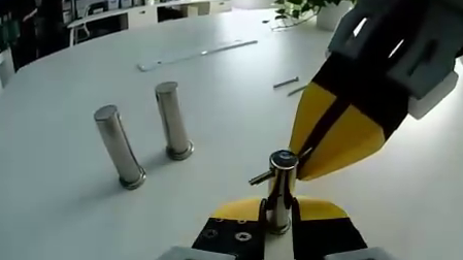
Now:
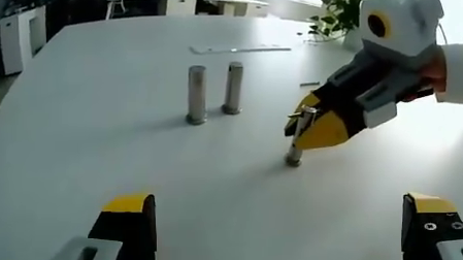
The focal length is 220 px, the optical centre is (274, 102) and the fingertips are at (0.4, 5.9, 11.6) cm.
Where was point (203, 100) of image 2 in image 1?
[127, 153]
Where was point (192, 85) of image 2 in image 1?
[107, 136]
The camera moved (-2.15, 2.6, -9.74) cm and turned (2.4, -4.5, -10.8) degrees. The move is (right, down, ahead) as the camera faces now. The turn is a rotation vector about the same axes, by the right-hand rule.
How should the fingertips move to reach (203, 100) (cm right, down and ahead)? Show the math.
In image 1: (127, 153)
Lens distortion: too large to triangulate
Depth ≈ 23.7 cm
Right of the camera ≈ -7.9 cm
Down from the camera ≈ -0.3 cm
From the fingertips = (right, down, depth) - fingertips = (-7.9, -0.3, 23.7) - (0.4, 5.9, 11.6) = (-8.3, -6.2, 12.1) cm
Would closing now pinch that exact spot? no
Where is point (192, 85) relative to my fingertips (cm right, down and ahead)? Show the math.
In image 1: (107, 136)
Lens distortion: too large to triangulate
Depth ≈ 22.1 cm
Right of the camera ≈ -8.7 cm
Down from the camera ≈ -1.9 cm
From the fingertips = (right, down, depth) - fingertips = (-8.7, -1.9, 22.1) - (0.4, 5.9, 11.6) = (-9.1, -7.8, 10.5) cm
Would closing now pinch that exact spot? no
